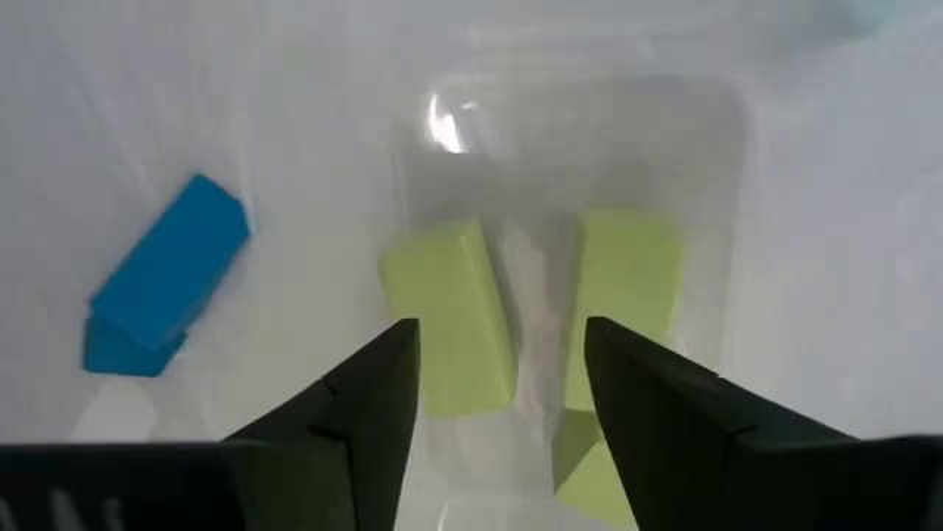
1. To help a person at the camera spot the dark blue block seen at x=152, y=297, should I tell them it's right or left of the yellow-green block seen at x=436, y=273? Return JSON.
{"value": "left"}
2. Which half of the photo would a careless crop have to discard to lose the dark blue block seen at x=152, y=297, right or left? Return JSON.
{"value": "left"}
